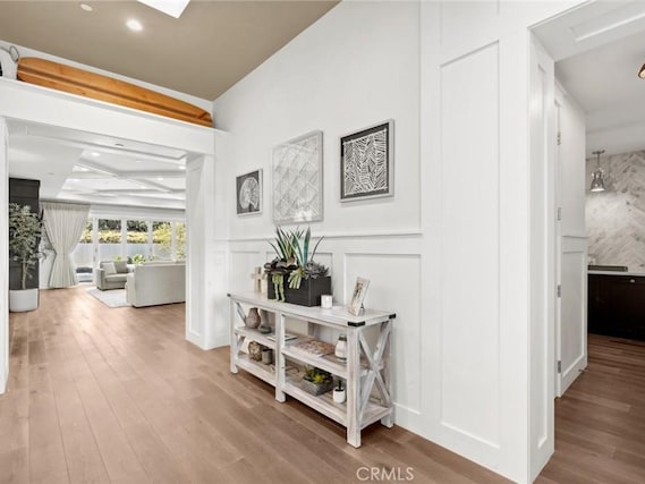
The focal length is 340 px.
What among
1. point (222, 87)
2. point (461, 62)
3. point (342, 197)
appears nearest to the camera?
point (461, 62)

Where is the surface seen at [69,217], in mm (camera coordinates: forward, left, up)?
(9915, 7088, 699)

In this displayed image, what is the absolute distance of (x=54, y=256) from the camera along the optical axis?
971 centimetres

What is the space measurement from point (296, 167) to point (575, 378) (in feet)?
9.89

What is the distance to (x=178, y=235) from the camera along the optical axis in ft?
40.8

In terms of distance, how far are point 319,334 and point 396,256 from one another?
0.98 meters

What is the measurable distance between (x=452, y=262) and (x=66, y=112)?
11.1 feet

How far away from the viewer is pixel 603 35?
1581 millimetres

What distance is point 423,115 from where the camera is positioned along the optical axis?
6.51 feet

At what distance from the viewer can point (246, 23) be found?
2838 mm

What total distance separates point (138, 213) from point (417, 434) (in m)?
11.7

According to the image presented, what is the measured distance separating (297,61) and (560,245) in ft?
8.60

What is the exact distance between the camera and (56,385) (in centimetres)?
286

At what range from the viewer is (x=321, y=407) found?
215cm

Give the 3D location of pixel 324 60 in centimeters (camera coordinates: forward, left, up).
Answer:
(274, -2, 145)

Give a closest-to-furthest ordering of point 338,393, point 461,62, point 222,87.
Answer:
point 461,62
point 338,393
point 222,87

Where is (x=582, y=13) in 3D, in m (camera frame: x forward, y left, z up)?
(1.45, -1.14, 1.00)

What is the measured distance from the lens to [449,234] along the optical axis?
187 cm

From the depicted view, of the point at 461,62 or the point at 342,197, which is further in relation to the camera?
the point at 342,197

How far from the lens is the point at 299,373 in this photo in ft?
8.67

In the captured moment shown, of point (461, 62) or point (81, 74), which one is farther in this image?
point (81, 74)

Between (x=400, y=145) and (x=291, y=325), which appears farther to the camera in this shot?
(x=291, y=325)

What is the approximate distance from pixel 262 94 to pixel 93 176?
553 centimetres
